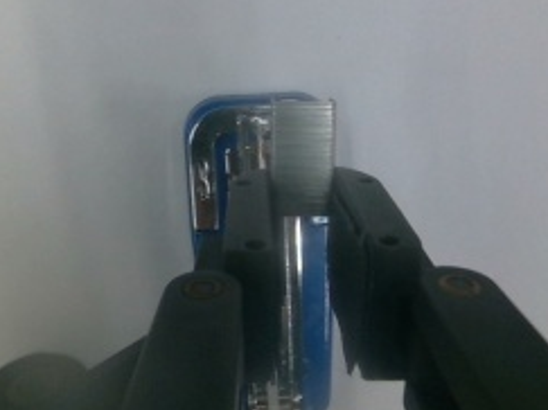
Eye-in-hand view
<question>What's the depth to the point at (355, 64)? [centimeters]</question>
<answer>19.1</answer>
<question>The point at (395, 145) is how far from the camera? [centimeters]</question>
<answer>19.8</answer>
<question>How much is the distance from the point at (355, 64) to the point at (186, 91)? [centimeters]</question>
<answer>6.7</answer>
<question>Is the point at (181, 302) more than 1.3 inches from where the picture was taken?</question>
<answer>Yes</answer>
